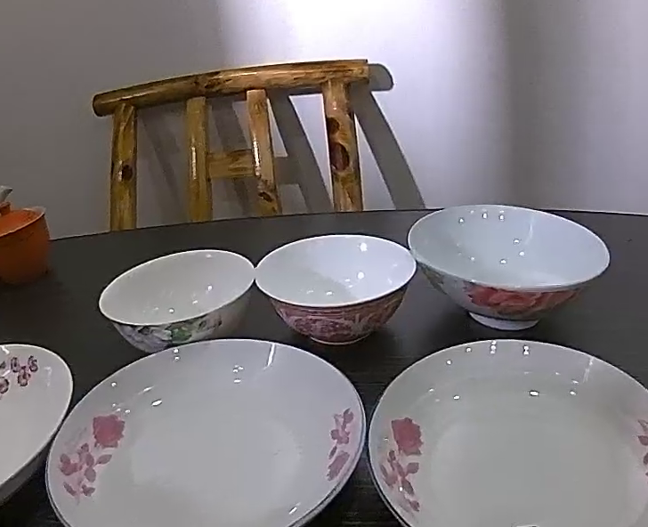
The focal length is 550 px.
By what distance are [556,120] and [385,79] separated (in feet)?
0.839

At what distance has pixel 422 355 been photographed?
372 mm

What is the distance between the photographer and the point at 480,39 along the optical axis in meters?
0.713

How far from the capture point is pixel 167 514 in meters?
0.251

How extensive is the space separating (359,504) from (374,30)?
659 millimetres

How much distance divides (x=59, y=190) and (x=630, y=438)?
928 mm

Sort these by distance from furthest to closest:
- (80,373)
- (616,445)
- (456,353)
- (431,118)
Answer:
(431,118), (80,373), (456,353), (616,445)

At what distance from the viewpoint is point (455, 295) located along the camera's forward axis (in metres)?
0.363

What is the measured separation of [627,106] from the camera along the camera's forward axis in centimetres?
71.2

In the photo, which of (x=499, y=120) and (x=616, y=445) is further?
(x=499, y=120)

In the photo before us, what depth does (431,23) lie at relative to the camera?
0.715 m

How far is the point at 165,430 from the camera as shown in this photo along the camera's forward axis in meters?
0.308

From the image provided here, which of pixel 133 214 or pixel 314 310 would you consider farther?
pixel 133 214

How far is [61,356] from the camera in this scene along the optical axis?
1.342 ft

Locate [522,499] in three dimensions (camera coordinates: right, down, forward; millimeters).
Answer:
(104, 114, 246)

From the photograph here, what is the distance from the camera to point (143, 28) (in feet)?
2.498

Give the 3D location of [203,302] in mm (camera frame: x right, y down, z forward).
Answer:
(-90, 28, 402)

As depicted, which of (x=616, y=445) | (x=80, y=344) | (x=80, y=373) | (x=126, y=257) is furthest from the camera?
(x=126, y=257)

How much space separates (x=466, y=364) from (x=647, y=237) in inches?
14.90

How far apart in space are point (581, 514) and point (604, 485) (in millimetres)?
25

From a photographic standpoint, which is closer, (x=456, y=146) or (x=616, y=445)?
(x=616, y=445)

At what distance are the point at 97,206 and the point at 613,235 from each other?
0.794 meters

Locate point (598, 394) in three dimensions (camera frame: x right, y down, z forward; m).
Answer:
(0.165, 0.070, 0.290)
